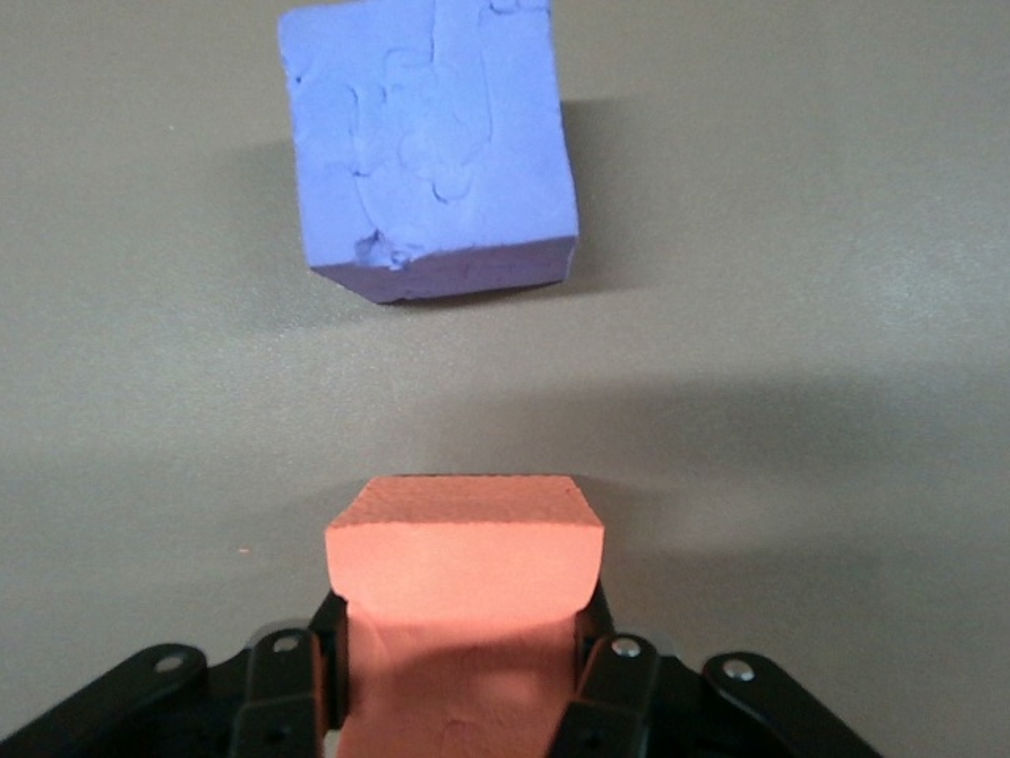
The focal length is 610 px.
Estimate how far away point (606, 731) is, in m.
0.09
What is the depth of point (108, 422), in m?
0.20
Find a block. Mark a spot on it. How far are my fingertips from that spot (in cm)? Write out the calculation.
Where the fingertips would meet: at (471, 617), depth: about 16.4 cm
Block: at (436, 190), depth: about 13.4 cm
Forward = object depth - fingertip depth = 13.4 - 16.4 = -3.0 cm
Right of the fingertips: about -0.6 cm
Down from the fingertips: about -10.5 cm
Total distance = sqrt(forward^2 + right^2 + down^2) = sqrt((-3.0)^2 + (-0.6)^2 + (-10.5)^2) = 10.9 cm
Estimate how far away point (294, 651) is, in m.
0.11
